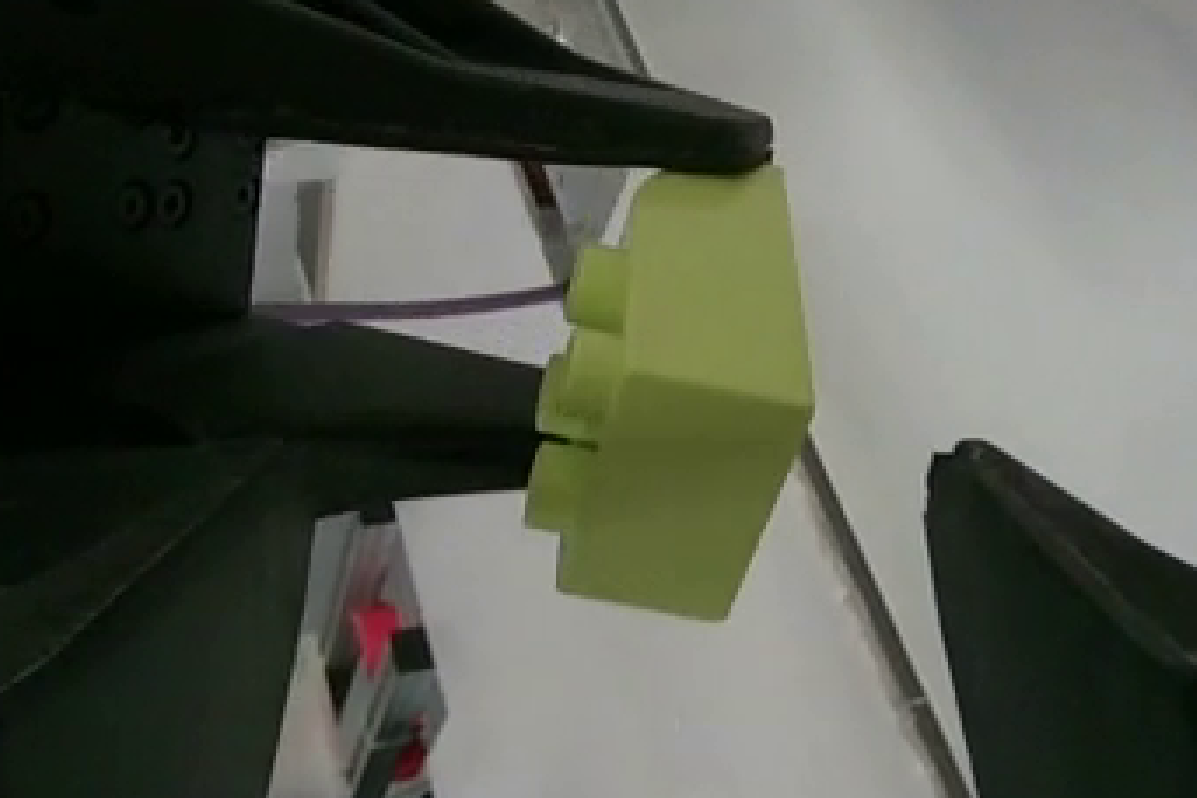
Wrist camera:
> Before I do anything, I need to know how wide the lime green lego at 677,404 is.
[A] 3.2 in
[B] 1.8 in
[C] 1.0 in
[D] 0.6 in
C
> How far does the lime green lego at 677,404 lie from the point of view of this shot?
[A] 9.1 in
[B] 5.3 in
B
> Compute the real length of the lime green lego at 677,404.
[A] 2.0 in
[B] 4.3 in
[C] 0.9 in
A
